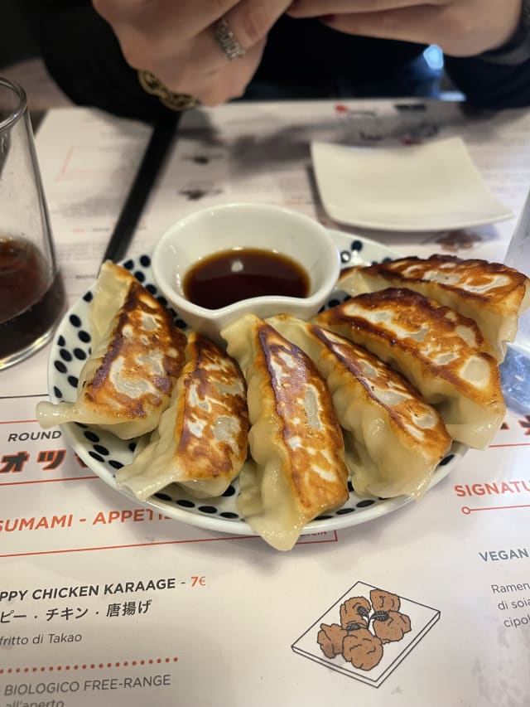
teleop here, will the pan-fried dumpling at (286, 435) fit between the pads at 1.5 centimeters open?
No

At what distance from the camera does the small white dipping dish appear in cm? Roughly is fine.
Roughly 36 centimeters.

closer one? the silver ring on finger at (227, 41) / the white plate with black polka dots
the white plate with black polka dots

